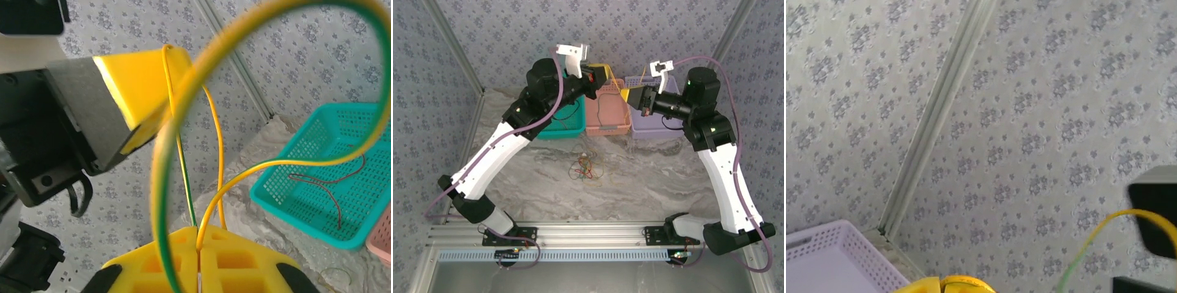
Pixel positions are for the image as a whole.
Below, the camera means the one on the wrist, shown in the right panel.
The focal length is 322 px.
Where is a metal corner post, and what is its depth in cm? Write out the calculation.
Pixel: (941, 109)
Edge pixels: (928, 101), (949, 109)
Size in pixels = sqrt((949 - 928)^2 + (109 - 101)^2) = 22 px
Real size: about 5.3 cm
Depth = focal length * real size / size in pixels = 322 * 5.3 / 22 = 77.6 cm
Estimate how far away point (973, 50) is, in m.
0.722
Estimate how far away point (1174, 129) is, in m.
0.513
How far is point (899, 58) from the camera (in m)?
0.637
